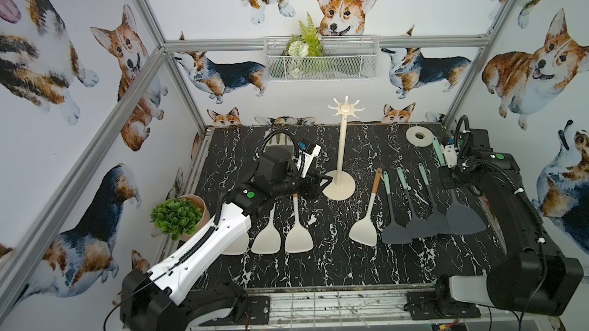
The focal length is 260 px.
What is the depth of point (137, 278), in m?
0.404
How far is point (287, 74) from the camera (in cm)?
91.2
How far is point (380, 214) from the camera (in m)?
0.946
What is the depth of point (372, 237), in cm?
87.9
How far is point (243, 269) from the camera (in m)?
0.830
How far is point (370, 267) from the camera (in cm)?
83.1
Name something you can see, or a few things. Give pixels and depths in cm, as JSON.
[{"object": "cream slotted turner wooden handle", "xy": [365, 231], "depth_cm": 88.9}, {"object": "cream spatula wooden handle", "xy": [268, 240], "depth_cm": 87.0}, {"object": "cream spoon wooden handle", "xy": [239, 246], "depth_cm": 84.5}, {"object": "grey turner mint handle", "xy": [415, 227], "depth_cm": 92.2}, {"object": "white tape roll", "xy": [417, 136], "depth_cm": 119.0}, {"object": "fern and white flower", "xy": [308, 43], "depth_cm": 83.1}]
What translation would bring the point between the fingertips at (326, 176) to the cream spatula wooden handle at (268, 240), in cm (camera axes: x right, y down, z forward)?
-18.8, 23.0, 13.2
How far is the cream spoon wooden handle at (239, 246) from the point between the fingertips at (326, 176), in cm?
38.4
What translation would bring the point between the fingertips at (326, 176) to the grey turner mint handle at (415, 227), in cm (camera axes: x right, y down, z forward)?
32.7, 20.0, 18.4
